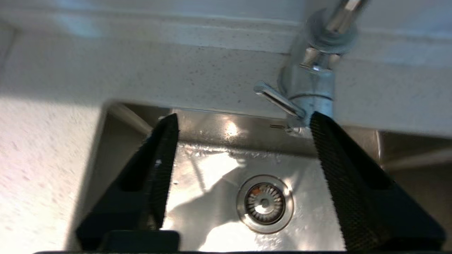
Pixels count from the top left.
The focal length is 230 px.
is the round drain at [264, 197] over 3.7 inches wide yes
